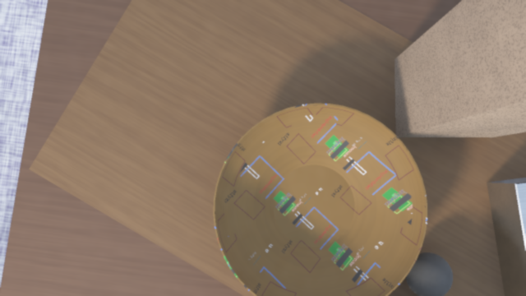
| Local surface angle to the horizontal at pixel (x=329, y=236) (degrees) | 0 |
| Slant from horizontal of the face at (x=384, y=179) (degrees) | 39 |
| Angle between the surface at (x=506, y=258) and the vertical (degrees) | 0 |
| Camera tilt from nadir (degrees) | 3 |
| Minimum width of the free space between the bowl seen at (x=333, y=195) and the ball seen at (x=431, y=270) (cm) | 2 |
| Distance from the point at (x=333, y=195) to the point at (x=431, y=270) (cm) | 11 |
